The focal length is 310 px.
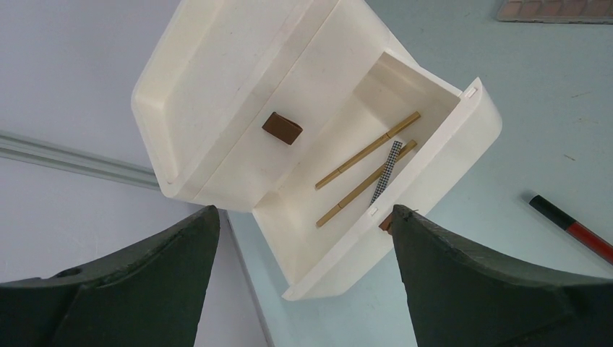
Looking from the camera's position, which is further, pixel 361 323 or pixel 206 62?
pixel 361 323

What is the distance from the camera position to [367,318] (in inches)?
16.03

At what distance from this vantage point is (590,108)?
30.4 centimetres

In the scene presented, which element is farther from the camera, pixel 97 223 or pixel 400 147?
pixel 97 223

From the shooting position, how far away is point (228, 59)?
0.330m

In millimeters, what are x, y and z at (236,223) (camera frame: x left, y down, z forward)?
(151, 102, 656)

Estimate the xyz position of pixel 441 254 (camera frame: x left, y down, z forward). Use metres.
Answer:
(-0.040, 0.024, 0.093)

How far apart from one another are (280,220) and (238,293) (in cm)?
28.9

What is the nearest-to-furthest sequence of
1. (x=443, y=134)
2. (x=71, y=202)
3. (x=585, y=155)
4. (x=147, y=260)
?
1. (x=147, y=260)
2. (x=443, y=134)
3. (x=585, y=155)
4. (x=71, y=202)

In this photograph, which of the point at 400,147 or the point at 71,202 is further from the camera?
the point at 71,202

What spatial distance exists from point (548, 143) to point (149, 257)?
1.248 feet

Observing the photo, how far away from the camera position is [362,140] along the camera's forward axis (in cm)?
37.6

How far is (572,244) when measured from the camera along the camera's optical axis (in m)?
0.288

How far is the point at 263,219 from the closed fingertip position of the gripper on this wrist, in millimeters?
234

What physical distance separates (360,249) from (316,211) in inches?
4.52

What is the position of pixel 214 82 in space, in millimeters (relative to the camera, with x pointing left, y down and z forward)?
(102, -101, 339)

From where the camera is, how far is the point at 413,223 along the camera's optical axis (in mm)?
118

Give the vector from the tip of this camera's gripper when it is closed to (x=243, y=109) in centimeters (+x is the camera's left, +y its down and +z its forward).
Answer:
(5.6, -7.6, 12.8)

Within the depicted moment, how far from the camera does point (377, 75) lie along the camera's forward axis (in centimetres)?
37.7

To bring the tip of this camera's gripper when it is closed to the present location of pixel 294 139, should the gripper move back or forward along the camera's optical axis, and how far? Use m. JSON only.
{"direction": "forward", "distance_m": 0.163}

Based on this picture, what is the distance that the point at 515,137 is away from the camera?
13.46 inches

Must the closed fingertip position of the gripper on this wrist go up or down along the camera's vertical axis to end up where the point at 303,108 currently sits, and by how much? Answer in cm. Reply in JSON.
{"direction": "up", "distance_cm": 8.3}

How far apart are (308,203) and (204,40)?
0.244 m

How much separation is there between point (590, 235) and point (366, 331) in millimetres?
264

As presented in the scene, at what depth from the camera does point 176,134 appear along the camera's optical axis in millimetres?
371

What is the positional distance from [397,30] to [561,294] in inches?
20.38

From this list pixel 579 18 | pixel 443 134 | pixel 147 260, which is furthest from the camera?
pixel 579 18
